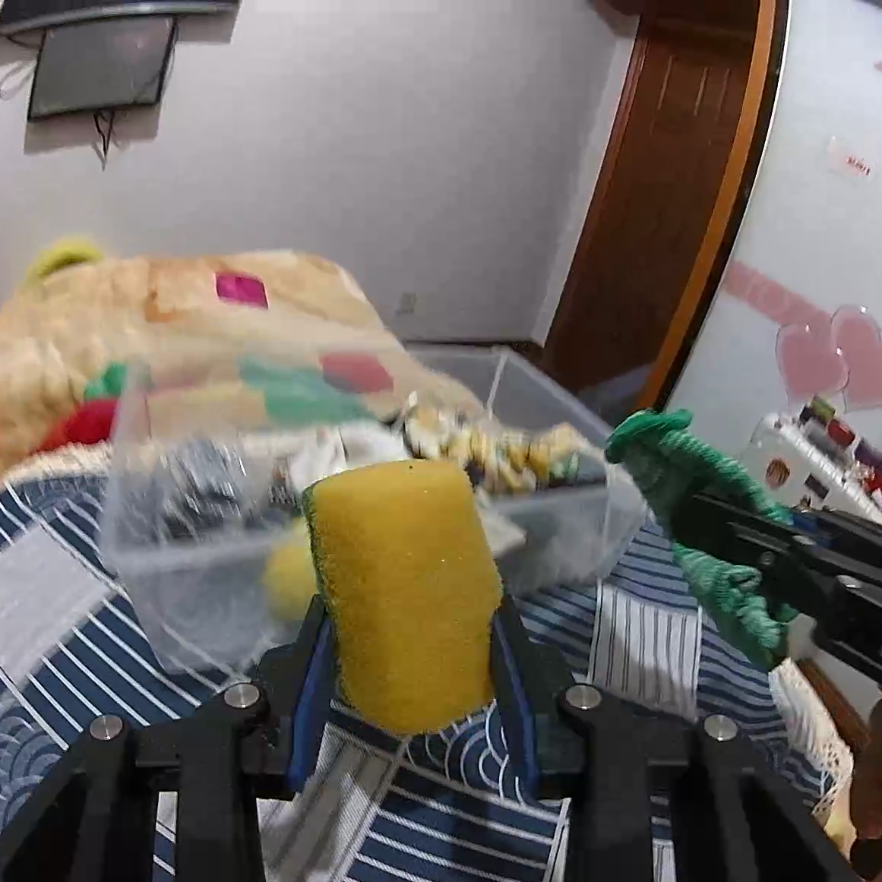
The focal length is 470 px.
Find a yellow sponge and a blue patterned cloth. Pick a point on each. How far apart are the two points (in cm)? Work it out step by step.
Yellow sponge: pixel (407, 577), depth ~ 9.8 cm
Blue patterned cloth: pixel (412, 865), depth ~ 12.7 cm
Offset in the image plane ~ 11.5 cm
Depth offset = 12.7 - 9.8 = 2.9 cm
Total distance = sqrt(offset in the image plane**2 + depth offset**2) = sqrt(11.5**2 + 2.9**2) = 11.9 cm
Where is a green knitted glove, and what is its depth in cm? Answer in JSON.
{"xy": [665, 461], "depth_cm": 13.9}
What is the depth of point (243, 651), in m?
0.172
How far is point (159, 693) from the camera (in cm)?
15.5
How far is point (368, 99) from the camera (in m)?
1.142
